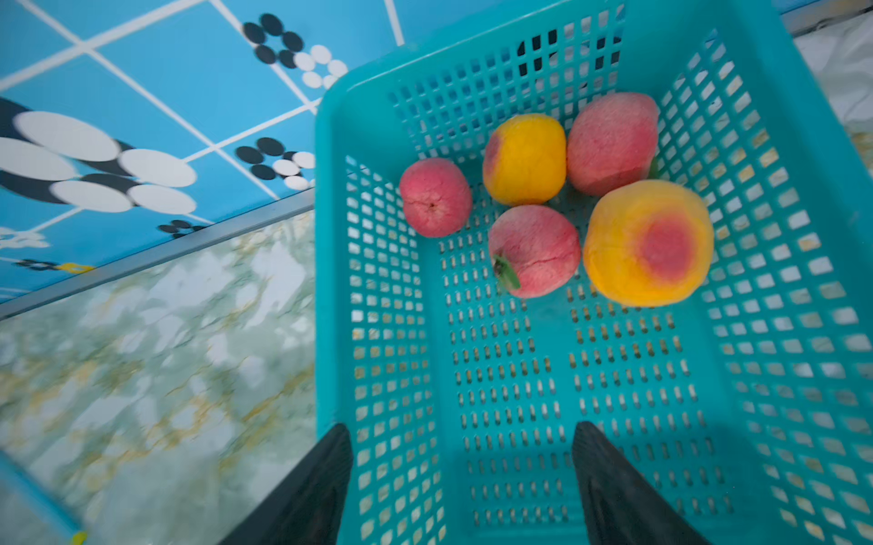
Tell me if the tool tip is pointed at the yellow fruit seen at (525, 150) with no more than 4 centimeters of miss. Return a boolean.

false

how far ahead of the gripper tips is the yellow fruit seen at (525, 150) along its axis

roughly 16.3 centimeters

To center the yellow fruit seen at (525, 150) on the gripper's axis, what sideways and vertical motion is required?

right: 4.9 centimeters; up: 6.0 centimeters

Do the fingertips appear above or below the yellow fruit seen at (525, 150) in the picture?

below

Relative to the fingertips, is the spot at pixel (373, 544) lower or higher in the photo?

lower

